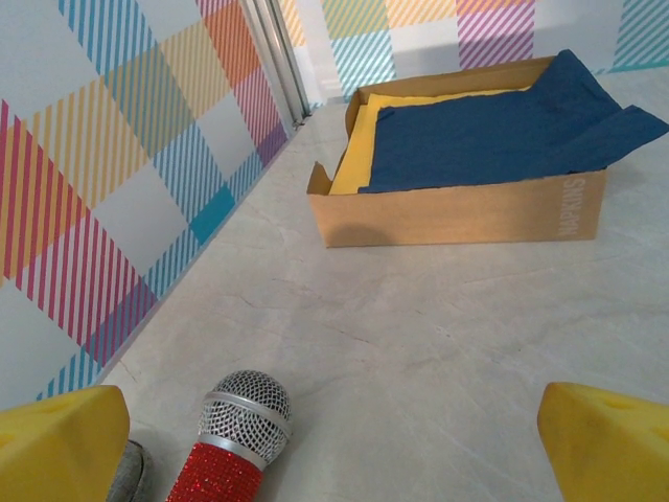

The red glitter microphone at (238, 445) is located 12.8 cm from the end effector's fingertips.
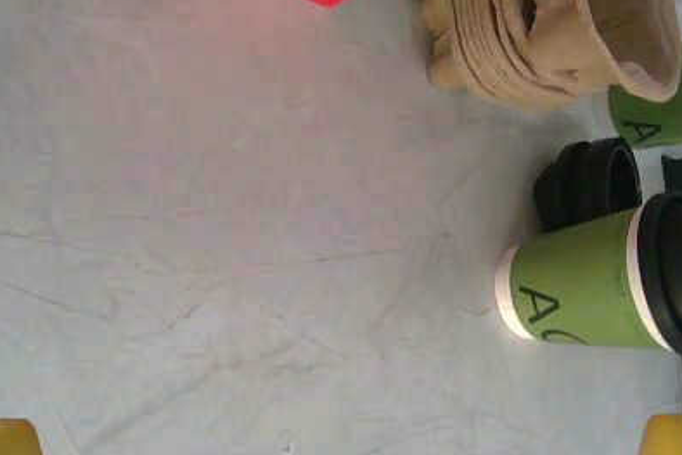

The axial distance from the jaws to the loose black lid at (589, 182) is 32.8 cm.
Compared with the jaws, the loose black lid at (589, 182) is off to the right.
